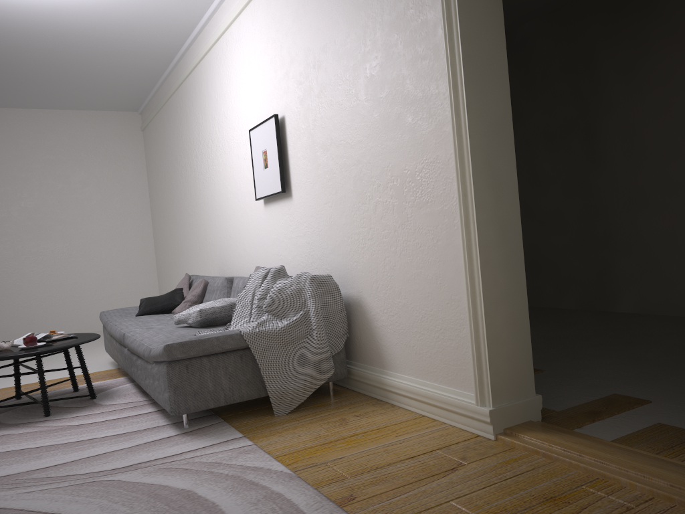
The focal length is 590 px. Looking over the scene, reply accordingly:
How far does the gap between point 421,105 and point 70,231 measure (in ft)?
23.6

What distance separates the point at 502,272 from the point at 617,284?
3.78 metres

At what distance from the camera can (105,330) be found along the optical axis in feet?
18.0

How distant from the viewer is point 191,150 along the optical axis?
6660 mm

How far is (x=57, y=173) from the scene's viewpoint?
8418mm

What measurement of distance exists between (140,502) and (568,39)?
5867 millimetres

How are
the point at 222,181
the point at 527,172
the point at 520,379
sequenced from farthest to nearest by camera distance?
1. the point at 527,172
2. the point at 222,181
3. the point at 520,379

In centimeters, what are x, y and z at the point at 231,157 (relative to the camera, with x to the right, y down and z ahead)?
(-124, -92, 547)

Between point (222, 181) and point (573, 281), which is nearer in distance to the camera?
point (222, 181)

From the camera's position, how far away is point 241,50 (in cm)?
499

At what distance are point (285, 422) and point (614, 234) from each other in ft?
13.6

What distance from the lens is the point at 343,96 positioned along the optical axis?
11.6 ft

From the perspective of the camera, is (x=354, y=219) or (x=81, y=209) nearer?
(x=354, y=219)

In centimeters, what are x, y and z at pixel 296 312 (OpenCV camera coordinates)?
(-41, 33, 350)

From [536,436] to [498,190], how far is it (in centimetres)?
109

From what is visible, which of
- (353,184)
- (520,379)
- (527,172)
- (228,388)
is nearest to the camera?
(520,379)

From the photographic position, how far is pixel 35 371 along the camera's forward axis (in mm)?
3875

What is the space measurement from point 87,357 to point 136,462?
13.0 ft

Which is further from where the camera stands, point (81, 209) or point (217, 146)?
point (81, 209)

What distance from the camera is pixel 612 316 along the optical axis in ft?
18.7

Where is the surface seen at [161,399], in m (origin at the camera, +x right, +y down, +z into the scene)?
(-1.14, 0.79, 3.29)

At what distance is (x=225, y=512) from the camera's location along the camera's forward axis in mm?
2124

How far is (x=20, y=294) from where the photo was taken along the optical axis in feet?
26.8
